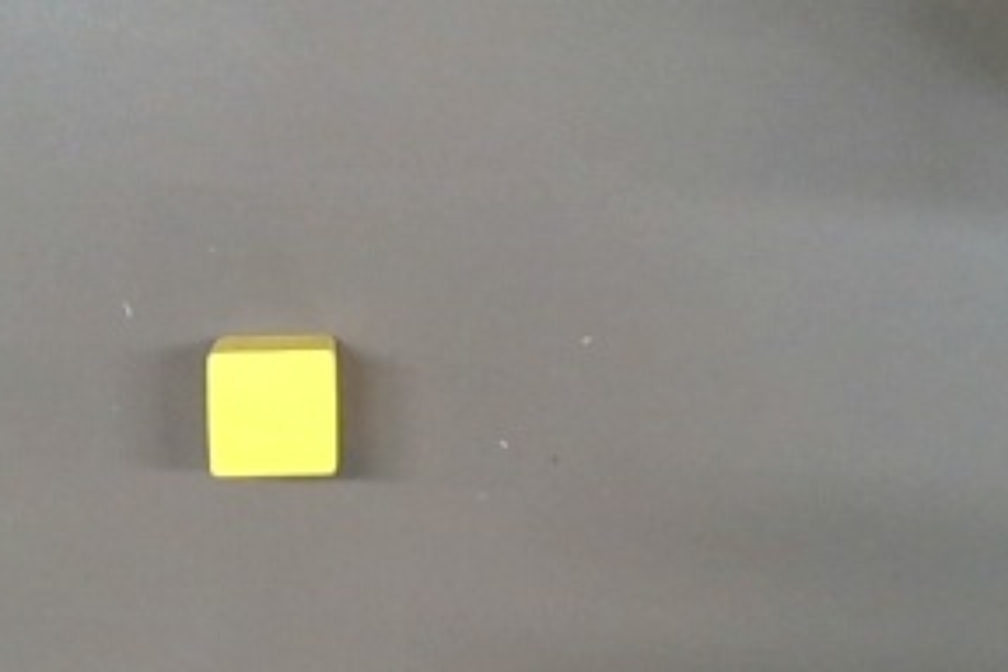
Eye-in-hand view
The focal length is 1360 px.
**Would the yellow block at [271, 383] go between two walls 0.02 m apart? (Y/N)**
N.

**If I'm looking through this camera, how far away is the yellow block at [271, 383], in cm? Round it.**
52 cm.

